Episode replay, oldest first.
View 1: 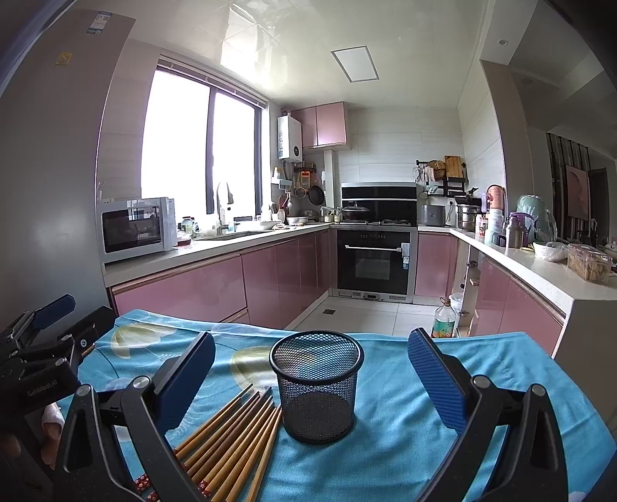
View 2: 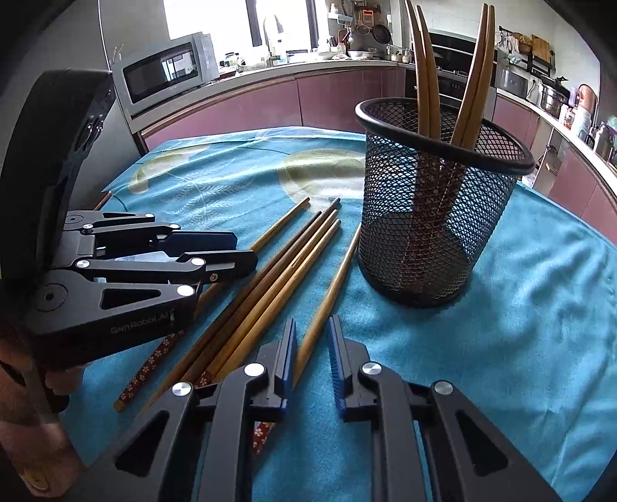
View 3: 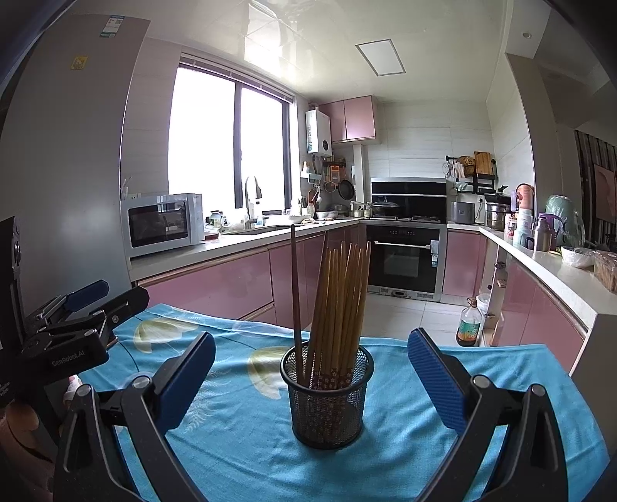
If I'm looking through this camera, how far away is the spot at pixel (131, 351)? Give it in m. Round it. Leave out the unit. 0.3
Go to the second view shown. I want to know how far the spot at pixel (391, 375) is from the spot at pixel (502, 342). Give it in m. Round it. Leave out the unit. 0.1
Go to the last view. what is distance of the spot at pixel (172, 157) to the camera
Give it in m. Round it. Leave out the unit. 1.3
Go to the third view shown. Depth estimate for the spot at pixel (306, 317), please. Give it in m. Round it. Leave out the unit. 1.7
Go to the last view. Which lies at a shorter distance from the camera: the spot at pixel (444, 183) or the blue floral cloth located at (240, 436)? blue floral cloth located at (240, 436)
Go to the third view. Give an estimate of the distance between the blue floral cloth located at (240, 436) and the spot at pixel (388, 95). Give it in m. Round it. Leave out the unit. 3.1
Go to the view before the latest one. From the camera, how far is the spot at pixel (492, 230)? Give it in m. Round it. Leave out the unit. 0.1
